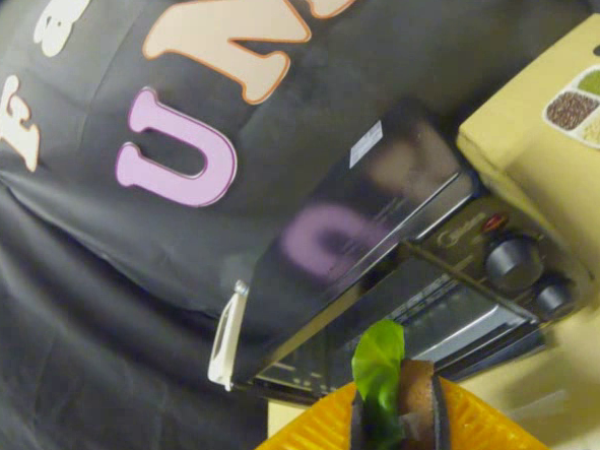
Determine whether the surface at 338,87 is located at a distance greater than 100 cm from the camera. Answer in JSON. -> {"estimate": false}
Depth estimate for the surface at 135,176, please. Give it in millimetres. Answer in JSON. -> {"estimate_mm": 748}
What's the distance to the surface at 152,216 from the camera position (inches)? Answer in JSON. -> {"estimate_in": 32.3}
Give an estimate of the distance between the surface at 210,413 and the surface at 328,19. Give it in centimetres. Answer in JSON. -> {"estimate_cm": 107.7}
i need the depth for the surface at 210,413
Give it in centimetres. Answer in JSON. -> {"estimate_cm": 76.8}
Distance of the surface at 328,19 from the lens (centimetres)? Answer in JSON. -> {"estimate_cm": 49.1}
